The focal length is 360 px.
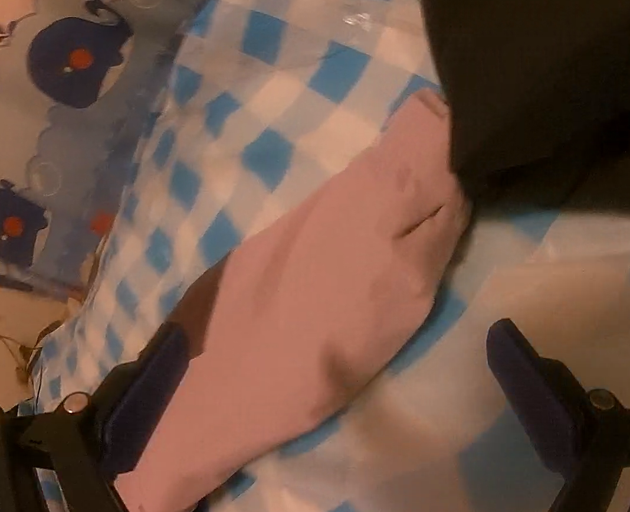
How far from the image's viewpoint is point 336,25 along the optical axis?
314mm

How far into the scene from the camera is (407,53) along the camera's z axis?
26.9 centimetres

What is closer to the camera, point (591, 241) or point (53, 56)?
point (591, 241)

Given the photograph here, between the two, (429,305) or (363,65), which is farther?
(363,65)

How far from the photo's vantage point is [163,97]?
1.784ft

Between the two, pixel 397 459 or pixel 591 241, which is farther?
pixel 397 459

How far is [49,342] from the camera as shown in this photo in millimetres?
741

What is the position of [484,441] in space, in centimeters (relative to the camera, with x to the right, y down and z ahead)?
(7.3, 8.4, 13.4)

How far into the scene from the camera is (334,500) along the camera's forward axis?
0.19 m

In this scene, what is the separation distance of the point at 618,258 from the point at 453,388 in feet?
0.31

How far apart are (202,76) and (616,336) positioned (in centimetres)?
51.2

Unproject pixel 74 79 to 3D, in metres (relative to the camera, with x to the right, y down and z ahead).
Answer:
(-0.534, -0.364, 0.590)

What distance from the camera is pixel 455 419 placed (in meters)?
0.15

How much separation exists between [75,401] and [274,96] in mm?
359

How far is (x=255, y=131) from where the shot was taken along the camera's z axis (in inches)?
14.67

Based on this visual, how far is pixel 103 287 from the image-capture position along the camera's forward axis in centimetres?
57.6

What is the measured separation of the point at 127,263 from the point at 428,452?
0.53 metres

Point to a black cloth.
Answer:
(600, 5)
